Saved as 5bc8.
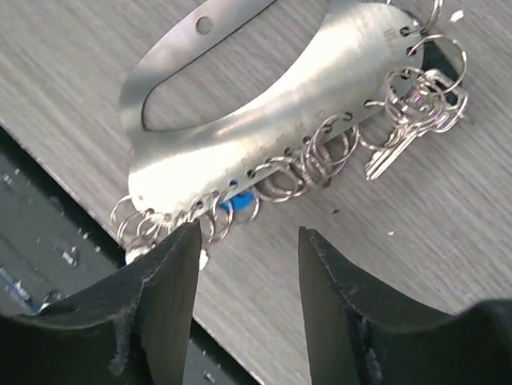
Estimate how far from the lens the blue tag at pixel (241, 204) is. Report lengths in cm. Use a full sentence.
Relative to the camera, the blue tag at pixel (241, 204) sits at a depth of 20.5cm.
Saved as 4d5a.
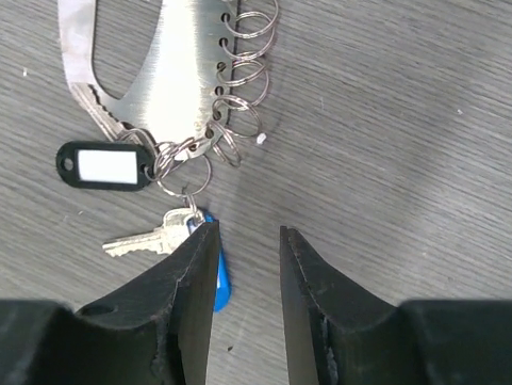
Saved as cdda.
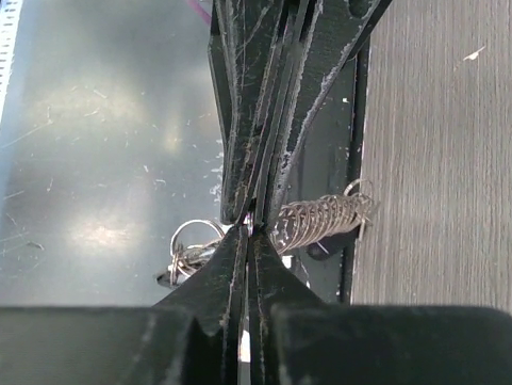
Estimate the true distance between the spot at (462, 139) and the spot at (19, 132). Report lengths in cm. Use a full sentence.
The distance separating the spot at (462, 139) and the spot at (19, 132) is roughly 53.2cm.
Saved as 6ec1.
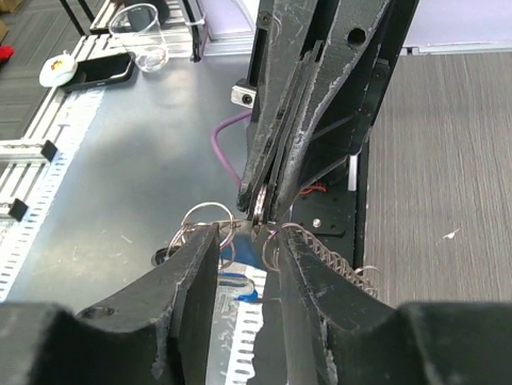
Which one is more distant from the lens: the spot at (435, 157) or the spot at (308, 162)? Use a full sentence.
Between the spot at (435, 157) and the spot at (308, 162), the more distant from the lens is the spot at (435, 157).
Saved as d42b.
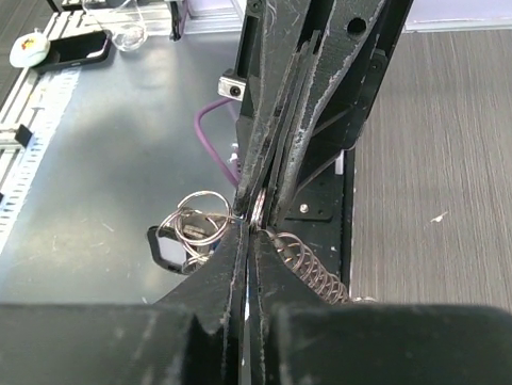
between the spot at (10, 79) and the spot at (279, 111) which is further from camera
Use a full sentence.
Of the spot at (10, 79) and the spot at (279, 111), the more distant from the viewpoint is the spot at (10, 79).
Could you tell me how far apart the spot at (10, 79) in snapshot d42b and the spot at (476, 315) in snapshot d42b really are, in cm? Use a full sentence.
Measured in 3D, the distance from the spot at (10, 79) in snapshot d42b to the spot at (476, 315) in snapshot d42b is 240.5cm.
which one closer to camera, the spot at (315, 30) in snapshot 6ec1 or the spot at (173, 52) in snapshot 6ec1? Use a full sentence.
Comparing how far the spot at (315, 30) in snapshot 6ec1 and the spot at (173, 52) in snapshot 6ec1 are from the camera, the nearer is the spot at (315, 30) in snapshot 6ec1.
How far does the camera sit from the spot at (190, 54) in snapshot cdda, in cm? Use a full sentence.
Along the camera's viewing axis, the spot at (190, 54) in snapshot cdda is 48.8cm out.
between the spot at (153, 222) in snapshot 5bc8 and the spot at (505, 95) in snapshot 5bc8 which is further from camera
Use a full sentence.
Of the spot at (153, 222) in snapshot 5bc8 and the spot at (505, 95) in snapshot 5bc8, the one farther from the camera is the spot at (153, 222) in snapshot 5bc8.
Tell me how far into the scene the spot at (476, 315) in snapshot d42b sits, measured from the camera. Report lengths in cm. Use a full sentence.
The range from the camera to the spot at (476, 315) in snapshot d42b is 3.5cm.
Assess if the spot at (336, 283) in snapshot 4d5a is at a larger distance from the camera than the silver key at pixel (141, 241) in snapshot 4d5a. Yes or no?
no
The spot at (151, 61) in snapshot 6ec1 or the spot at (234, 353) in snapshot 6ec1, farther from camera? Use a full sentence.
Between the spot at (234, 353) in snapshot 6ec1 and the spot at (151, 61) in snapshot 6ec1, the one that lies farther from the camera is the spot at (151, 61) in snapshot 6ec1.
